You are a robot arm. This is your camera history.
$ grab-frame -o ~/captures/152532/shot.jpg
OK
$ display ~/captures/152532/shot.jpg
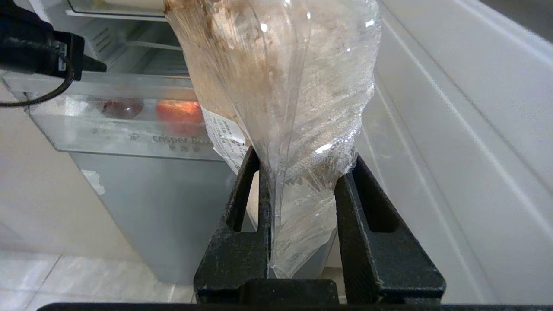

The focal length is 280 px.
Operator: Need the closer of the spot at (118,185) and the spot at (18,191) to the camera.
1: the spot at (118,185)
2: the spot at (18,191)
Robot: 1
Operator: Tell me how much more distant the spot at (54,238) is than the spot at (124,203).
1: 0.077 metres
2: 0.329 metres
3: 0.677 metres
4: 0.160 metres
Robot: 2
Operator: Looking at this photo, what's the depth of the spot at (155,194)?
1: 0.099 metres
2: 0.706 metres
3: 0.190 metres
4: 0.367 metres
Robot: 2
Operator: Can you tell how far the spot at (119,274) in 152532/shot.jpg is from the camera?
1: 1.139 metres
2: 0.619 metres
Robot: 1
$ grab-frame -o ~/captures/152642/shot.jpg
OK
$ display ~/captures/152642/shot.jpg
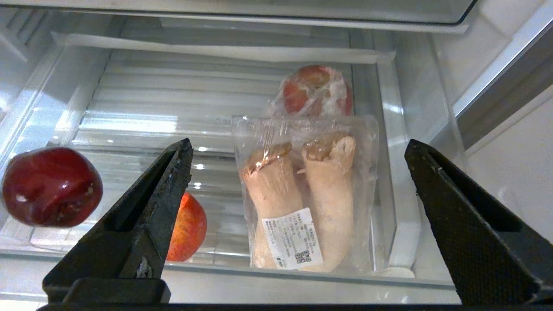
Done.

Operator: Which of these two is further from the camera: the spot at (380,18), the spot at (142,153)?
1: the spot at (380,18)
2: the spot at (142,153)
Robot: 2
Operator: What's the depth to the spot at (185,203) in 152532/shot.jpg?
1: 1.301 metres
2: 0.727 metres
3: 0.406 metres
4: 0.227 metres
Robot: 2
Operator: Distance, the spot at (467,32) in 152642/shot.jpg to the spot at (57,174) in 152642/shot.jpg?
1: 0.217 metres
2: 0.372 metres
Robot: 2
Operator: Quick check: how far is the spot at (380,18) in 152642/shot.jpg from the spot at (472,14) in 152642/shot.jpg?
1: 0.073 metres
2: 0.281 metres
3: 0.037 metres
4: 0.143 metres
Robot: 1
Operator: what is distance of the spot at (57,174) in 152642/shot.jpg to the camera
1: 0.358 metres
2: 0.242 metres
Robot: 2
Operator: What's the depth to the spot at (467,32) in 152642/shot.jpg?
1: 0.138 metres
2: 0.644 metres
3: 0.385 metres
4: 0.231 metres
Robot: 4
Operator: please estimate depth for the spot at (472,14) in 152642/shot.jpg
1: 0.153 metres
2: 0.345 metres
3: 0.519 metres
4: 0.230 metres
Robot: 4
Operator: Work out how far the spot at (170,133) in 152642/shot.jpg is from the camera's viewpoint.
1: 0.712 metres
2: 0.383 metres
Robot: 2
